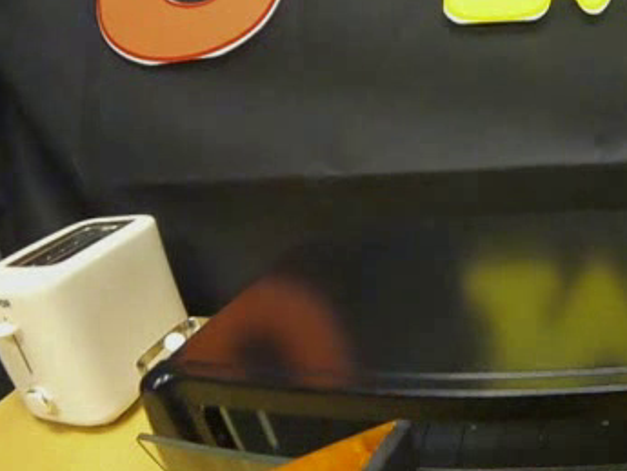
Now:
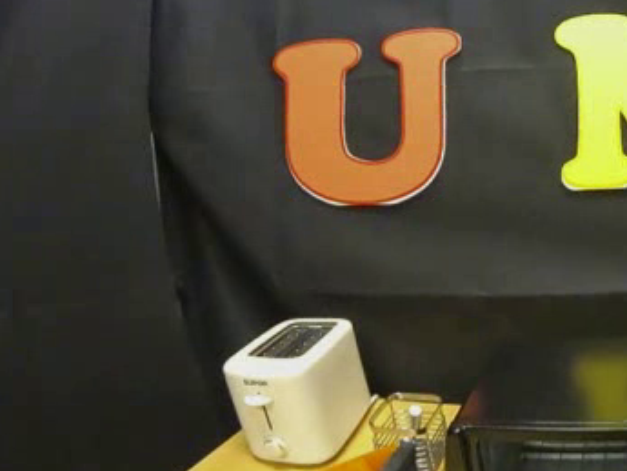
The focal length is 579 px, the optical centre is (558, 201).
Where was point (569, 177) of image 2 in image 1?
[455, 6]
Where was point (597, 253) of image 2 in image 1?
[493, 112]
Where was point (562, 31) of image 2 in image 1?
out of view
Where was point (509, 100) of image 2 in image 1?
out of view
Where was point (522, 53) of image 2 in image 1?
out of view
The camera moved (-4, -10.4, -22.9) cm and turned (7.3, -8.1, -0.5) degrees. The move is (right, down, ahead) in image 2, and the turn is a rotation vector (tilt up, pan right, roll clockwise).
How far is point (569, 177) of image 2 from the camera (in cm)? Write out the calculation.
Same point in image 1: (455, 6)
Lens distortion: too large to triangulate
Estimated depth ≈ 77.9 cm
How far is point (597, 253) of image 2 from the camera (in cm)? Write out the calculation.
Same point in image 1: (493, 112)
Lens distortion: too large to triangulate
Estimated depth ≈ 77.4 cm
